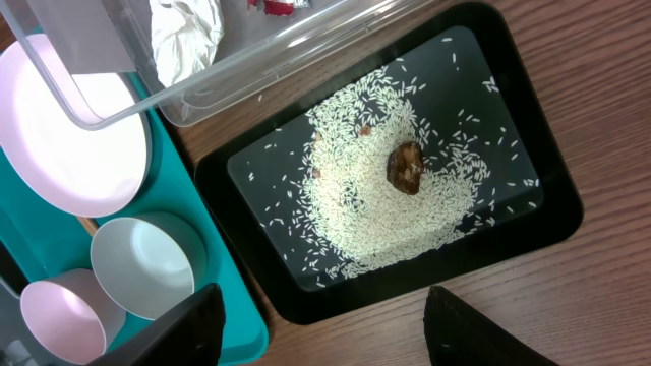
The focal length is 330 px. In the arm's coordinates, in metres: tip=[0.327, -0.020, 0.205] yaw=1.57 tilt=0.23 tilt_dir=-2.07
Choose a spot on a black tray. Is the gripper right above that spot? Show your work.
Black tray: pixel (527, 230)
Where the gripper would land: (372, 148)
Error right in the image ≈ 0.132 m
Error up in the image ≈ -0.060 m
Image right, in the arm's axes = (cos(yaw), sin(yaw)) = (cos(1.57), sin(1.57)) = (0.001, 1.000)
Image up, in the arm's axes = (-sin(yaw), cos(yaw)) = (-1.000, 0.001)
Move = error right * image right + error up * image up = 0.132 * (0.001, 1.000) + (-0.060) * (-1.000, 0.001) = (0.060, 0.132) m
New position = tip + move = (0.327, -0.020) + (0.060, 0.132) = (0.387, 0.112) m
Distance to move = sqrt(0.060^2 + 0.132^2) = 0.145 m
Lined up (within 0.02 m)? 0.145 >= 0.02, so no
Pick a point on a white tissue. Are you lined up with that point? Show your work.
White tissue: pixel (186, 19)
Where the gripper would land: (372, 148)
Error right in the image ≈ -0.143 m
Error up in the image ≈ 0.101 m
Image right, in the arm's axes = (cos(yaw), sin(yaw)) = (cos(1.57), sin(1.57)) = (0.001, 1.000)
Image up, in the arm's axes = (-sin(yaw), cos(yaw)) = (-1.000, 0.001)
Move = error right * image right + error up * image up = -0.143 * (0.001, 1.000) + 0.101 * (-1.000, 0.001) = (-0.101, -0.143) m
New position = tip + move = (0.327, -0.020) + (-0.101, -0.143) = (0.226, -0.163) m
Distance to move = sqrt((-0.101)^2 + (-0.143)^2) = 0.175 m
Lined up (within 0.02 m)? 0.175 >= 0.02, so no
